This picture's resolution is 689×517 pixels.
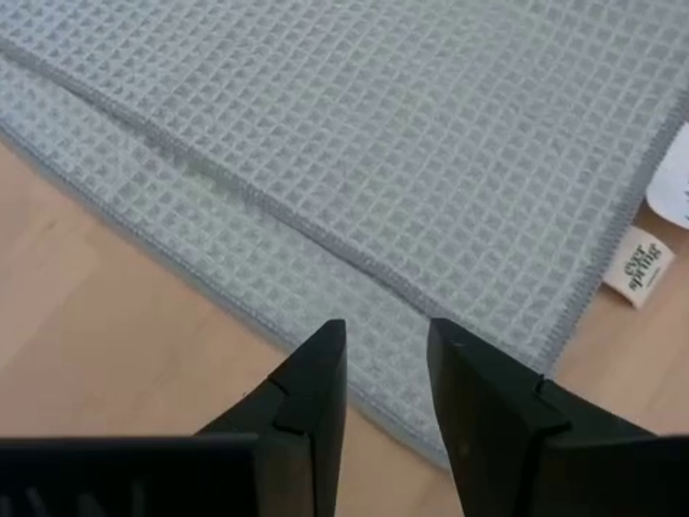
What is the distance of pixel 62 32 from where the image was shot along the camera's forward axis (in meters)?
0.202

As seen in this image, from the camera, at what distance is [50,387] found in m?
0.159

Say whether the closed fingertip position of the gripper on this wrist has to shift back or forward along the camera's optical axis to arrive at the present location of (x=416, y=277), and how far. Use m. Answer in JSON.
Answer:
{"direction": "forward", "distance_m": 0.062}

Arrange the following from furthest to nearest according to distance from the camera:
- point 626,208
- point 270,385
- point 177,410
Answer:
point 626,208 → point 177,410 → point 270,385

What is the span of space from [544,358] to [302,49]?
0.515 feet

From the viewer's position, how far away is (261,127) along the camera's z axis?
0.624 feet

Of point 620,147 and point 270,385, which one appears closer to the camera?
point 270,385

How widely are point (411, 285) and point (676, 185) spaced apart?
0.373 feet

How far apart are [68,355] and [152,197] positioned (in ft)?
0.213

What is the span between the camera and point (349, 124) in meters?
0.189

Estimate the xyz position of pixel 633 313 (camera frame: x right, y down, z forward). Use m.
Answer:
(0.105, 0.020, 0.168)

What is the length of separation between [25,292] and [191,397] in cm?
7.5

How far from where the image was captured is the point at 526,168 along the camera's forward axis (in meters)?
0.184

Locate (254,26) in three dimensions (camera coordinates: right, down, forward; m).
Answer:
(-0.039, -0.101, 0.203)

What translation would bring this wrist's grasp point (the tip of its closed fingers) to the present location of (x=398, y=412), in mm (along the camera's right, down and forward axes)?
(9, 32, 48)

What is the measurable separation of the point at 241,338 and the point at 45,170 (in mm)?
106

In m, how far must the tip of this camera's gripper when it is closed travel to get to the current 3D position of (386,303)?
0.059

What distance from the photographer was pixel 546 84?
0.195 m

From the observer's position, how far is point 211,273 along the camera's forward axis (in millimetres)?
171

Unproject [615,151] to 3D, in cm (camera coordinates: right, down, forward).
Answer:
(10.8, -4.3, 18.7)

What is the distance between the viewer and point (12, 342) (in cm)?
16.3

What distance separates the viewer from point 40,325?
0.165 meters

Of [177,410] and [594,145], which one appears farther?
[594,145]

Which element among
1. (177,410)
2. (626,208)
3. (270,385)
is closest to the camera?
(270,385)

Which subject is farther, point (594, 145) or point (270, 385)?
point (594, 145)

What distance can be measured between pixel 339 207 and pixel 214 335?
0.217ft

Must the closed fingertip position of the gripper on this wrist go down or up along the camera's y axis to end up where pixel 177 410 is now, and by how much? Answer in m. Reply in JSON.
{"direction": "down", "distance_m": 0.032}
